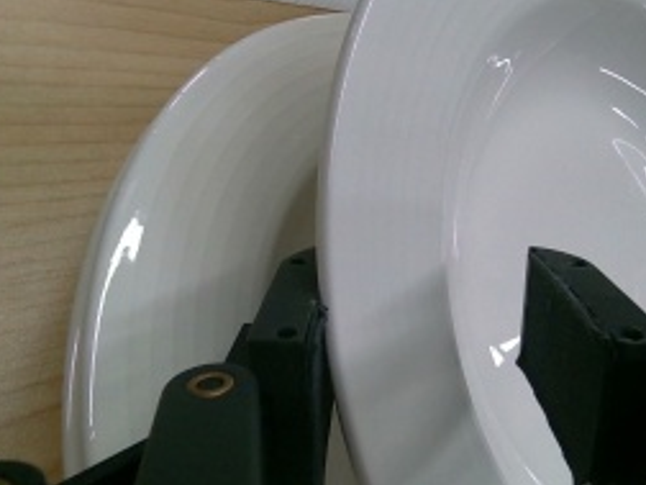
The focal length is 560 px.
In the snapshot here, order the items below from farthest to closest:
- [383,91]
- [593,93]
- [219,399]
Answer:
[593,93], [383,91], [219,399]

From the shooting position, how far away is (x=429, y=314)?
0.09m

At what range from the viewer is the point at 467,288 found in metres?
0.12

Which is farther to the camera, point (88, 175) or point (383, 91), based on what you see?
point (88, 175)

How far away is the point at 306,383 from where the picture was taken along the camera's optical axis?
0.07 meters

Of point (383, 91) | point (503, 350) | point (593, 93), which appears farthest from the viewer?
point (593, 93)

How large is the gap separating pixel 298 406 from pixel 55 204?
8.9cm

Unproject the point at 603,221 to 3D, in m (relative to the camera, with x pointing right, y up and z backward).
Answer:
(0.087, 0.006, -0.164)

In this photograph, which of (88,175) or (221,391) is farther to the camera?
(88,175)

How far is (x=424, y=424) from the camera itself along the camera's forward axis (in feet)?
0.27

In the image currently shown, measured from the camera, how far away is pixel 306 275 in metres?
0.09

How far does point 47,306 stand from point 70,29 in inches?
3.07

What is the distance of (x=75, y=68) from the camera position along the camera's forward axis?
153mm

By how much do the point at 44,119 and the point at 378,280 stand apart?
10.1 centimetres

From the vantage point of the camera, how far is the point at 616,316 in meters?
0.07

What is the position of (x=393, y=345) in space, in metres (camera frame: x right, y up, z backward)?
(0.011, -0.016, -0.084)

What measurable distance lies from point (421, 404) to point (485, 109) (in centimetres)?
7.6

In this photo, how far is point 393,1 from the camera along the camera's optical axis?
3.63 inches

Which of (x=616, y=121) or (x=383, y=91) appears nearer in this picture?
(x=383, y=91)

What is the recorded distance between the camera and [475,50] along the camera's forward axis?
0.10 m

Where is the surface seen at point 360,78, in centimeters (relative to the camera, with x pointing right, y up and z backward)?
(0.6, 2.5, -8.7)

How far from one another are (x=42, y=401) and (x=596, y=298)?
10.4 cm
